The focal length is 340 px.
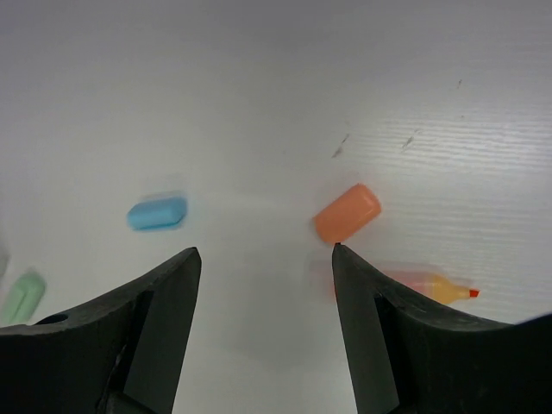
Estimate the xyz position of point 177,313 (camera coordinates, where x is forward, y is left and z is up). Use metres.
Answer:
(0.114, 0.034, -0.035)

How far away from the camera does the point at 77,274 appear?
0.30 meters

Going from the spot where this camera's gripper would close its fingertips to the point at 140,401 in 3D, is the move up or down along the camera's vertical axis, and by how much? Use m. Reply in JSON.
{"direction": "down", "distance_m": 0.029}

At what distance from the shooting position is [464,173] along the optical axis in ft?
0.69

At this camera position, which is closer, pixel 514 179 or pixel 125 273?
pixel 514 179

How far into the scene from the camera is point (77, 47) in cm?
29.3

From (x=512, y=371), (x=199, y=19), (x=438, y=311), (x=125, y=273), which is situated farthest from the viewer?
(x=125, y=273)

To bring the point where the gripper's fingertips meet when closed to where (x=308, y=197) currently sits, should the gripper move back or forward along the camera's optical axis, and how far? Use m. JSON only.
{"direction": "forward", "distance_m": 0.089}

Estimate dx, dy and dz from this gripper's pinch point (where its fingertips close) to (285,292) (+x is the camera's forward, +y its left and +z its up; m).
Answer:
(0.095, -0.011, -0.040)

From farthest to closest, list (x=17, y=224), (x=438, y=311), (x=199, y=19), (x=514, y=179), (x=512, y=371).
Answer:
(x=17, y=224) > (x=199, y=19) > (x=514, y=179) > (x=438, y=311) > (x=512, y=371)

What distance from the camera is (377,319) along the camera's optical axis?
0.08 meters

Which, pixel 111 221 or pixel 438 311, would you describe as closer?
pixel 438 311

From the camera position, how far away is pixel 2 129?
319 millimetres

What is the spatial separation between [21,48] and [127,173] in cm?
16.6

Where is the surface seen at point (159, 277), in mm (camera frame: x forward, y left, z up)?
(106, 36, -21)

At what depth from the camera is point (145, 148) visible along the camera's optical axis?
275 mm

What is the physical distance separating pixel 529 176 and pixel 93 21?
34.7 centimetres

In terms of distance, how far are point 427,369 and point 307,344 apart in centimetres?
19.6

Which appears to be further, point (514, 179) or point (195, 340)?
point (195, 340)

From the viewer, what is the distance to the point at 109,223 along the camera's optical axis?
0.939ft

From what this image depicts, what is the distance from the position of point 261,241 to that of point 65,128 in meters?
0.21

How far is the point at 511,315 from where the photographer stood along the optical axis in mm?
204

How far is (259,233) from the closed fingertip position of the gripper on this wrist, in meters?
0.10

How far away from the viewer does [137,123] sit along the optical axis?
27.6 centimetres

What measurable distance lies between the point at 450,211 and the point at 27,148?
0.36m

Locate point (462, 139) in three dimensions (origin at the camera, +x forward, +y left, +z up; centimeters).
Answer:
(21.0, -11.5, 4.4)

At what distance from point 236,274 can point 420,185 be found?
142 millimetres
